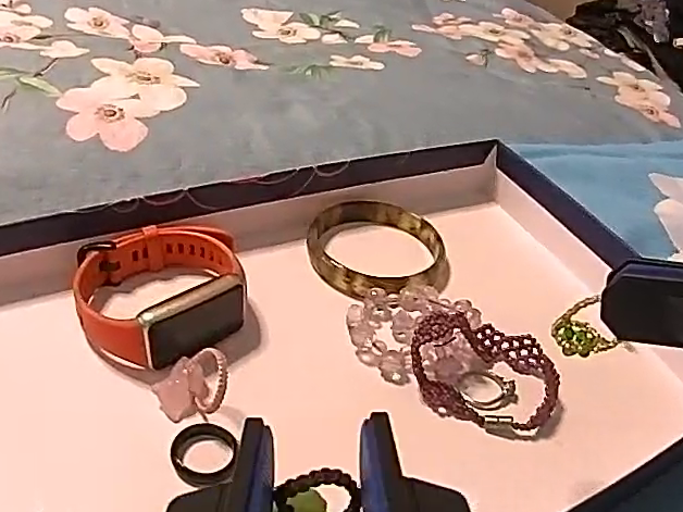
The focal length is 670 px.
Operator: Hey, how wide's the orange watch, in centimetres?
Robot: around 6.1 cm
